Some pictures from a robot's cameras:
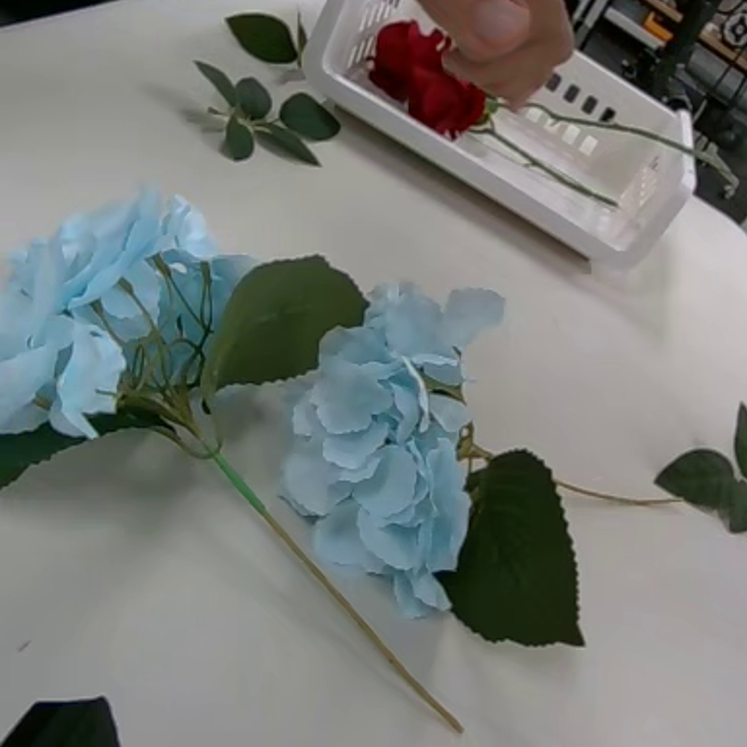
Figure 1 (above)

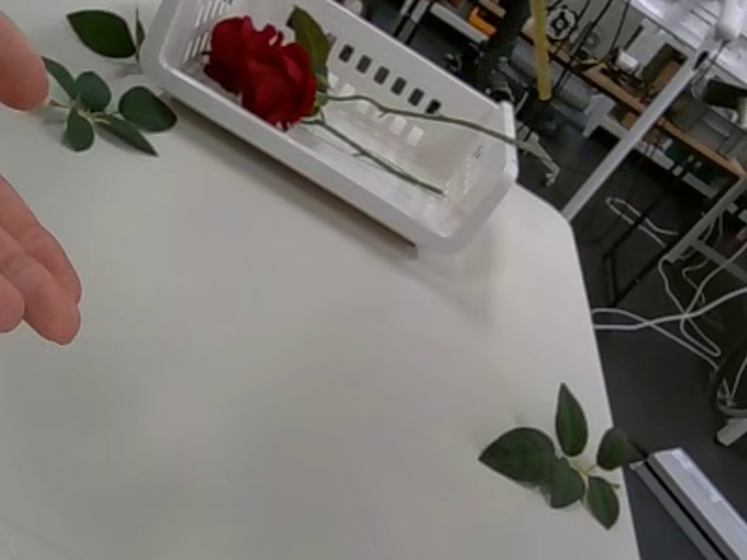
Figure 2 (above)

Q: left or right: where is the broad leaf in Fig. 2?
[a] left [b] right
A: [a] left
